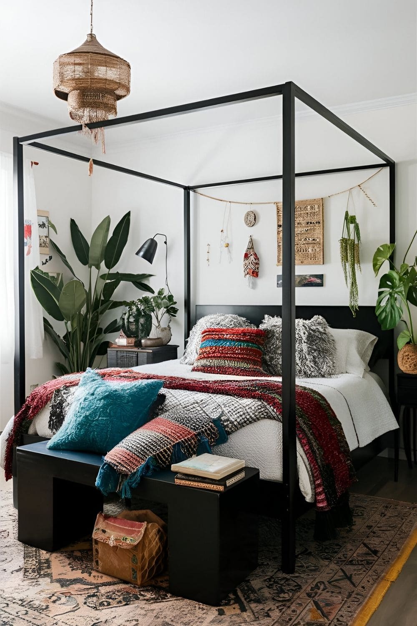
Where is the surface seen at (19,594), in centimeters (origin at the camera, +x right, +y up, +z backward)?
(-76, -114, -229)

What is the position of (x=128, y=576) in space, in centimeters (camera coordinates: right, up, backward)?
(-34, -111, -240)

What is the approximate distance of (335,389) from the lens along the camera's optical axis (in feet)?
11.0

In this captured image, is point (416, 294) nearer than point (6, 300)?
Yes

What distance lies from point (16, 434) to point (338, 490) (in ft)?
5.94

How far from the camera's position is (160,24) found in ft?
10.6

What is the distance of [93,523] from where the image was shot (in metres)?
2.87

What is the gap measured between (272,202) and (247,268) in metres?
0.61

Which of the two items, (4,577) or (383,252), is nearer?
(4,577)

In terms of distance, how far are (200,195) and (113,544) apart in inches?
139

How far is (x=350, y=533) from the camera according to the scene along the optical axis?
9.55ft

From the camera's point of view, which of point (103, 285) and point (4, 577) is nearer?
point (4, 577)

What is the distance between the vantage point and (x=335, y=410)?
3.14m

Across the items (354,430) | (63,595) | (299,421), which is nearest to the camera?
(63,595)

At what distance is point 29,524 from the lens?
2.77 meters

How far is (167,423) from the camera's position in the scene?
8.57 ft

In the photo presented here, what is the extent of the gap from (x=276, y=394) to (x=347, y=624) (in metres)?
1.07

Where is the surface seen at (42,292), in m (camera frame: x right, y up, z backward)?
(-1.42, 0.18, -4.86)

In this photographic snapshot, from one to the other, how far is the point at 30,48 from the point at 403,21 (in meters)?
2.25

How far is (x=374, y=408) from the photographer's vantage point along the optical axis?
3695 mm

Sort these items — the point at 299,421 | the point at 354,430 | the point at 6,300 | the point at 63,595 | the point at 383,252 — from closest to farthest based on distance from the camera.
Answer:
the point at 63,595, the point at 299,421, the point at 354,430, the point at 383,252, the point at 6,300

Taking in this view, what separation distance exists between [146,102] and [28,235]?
154cm

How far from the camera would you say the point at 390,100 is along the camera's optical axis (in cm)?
430
